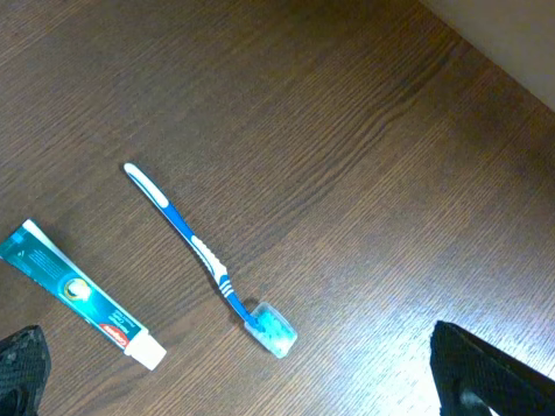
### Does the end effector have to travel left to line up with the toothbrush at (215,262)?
yes

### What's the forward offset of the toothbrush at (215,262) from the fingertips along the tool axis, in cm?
17.0 centimetres

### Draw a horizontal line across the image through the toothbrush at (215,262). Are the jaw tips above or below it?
below

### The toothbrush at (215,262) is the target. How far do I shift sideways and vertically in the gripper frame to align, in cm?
1.1 centimetres left, 8.4 centimetres down

